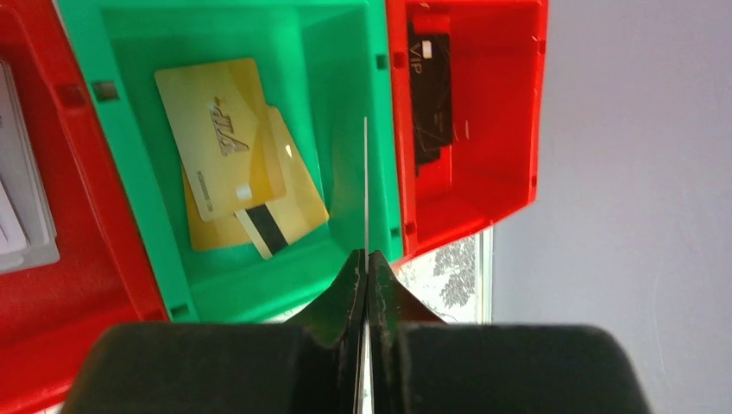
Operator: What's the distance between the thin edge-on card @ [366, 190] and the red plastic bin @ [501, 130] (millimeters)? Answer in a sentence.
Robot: Measured point to point, the thin edge-on card @ [366, 190] and the red plastic bin @ [501, 130] are 125 mm apart.
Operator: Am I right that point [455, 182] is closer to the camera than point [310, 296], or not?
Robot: no
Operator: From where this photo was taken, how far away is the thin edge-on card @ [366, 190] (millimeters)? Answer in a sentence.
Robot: By my estimate, the thin edge-on card @ [366, 190] is 205 mm from the camera.
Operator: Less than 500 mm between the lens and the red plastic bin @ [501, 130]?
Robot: yes
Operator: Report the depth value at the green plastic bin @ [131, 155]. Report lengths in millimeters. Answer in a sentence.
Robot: The distance from the camera to the green plastic bin @ [131, 155] is 132 mm.
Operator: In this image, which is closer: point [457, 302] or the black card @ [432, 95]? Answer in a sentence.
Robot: Of point [457, 302] and the black card @ [432, 95], the shallower in depth is the black card @ [432, 95].
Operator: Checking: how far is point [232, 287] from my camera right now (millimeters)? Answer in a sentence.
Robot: The range from the camera to point [232, 287] is 230 mm.
